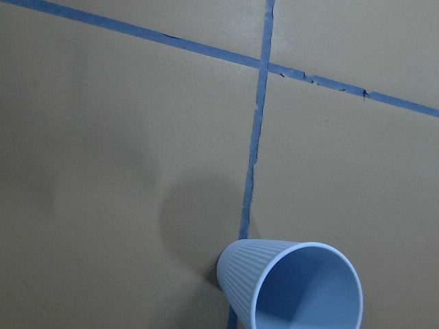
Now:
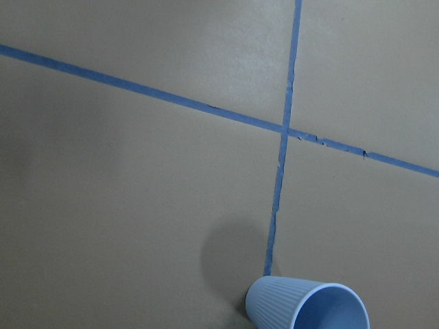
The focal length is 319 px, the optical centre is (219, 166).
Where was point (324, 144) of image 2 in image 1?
[313, 82]
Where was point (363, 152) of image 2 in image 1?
[364, 92]
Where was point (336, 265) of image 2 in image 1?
[329, 226]
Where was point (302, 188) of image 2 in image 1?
[286, 136]
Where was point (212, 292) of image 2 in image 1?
[174, 259]
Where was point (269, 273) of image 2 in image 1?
[246, 236]
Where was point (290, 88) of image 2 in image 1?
[270, 13]
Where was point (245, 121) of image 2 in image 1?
[212, 54]
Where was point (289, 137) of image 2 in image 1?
[270, 74]
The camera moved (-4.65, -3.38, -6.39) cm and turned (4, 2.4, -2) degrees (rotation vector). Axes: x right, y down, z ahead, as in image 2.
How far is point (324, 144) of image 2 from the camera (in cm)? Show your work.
Same point in image 1: (313, 82)
Lens distortion: small
Corrected for the turn = (313, 82) rotated by (-4, -2.4, 2) degrees = (300, 109)
Disparity in y = 109 - 144 = -35 px
Pixels from centre = 109 - 166 = -57 px
Depth = (focal length * move down - pixels from centre * move ahead) / disparity = (319 * (-3.38) - (-57) * (-6.39)) / (-35) = (-1078.22 - 364.23) / (-35) = -1442.45 / (-35) = 41.2 cm
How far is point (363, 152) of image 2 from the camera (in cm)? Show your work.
Same point in image 1: (364, 92)
Lens distortion: small
Corrected for the turn = (364, 92) rotated by (-4, -2.4, 2) degrees = (348, 121)
Disparity in y = 121 - 152 = -31 px
Pixels from centre = 121 - 166 = -45 px
Depth = (focal length * move down - pixels from centre * move ahead) / disparity = (319 * (-3.38) - (-45) * (-6.39)) / (-31) = (-1078.22 - 287.55) / (-31) = -1365.77 / (-31) = 44.1 cm
